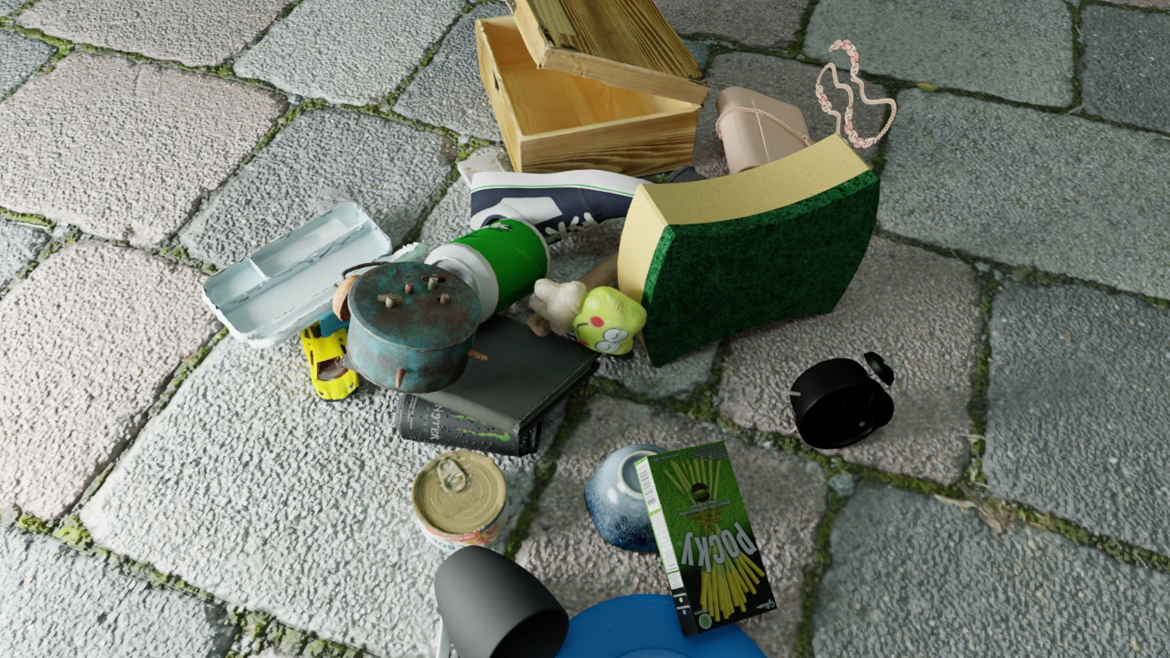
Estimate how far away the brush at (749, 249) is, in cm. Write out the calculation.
Edges: (618, 284), (878, 201)
Physical size across the line of sight ≈ 27.9 cm
Size in pixels = √((878 - 618)² + (284 - 201)²) = 273 px
Focal length ≈ 840 px
Depth = focal length · physical size / size in pixels = 840 · 27.9 / 273 = 85.8 cm
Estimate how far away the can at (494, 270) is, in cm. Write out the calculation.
Edges: (425, 261), (548, 255)
Physical size across the line of sight ≈ 13.0 cm
Size in pixels = √((548 - 425)² + (261 - 255)²) = 123 px
Depth = focal length · physical size / size in pixels = 840 · 13.0 / 123 = 88.8 cm
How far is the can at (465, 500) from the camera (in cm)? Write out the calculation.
Edges: (459, 449), (459, 549)
Physical size across the line of sight ≈ 9.1 cm
Size in pixels = 549 - 449 = 100 px
Depth = focal length · physical size / size in pixels = 840 · 9.1 / 100 = 76.4 cm
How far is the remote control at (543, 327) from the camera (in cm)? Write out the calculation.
Edges: (527, 320), (633, 358)
Physical size across the line of sight ≈ 12.0 cm
Size in pixels = √((633 - 527)² + (358 - 320)²) = 113 px
Depth = focal length · physical size / size in pixels = 840 · 12.0 / 113 = 89.2 cm
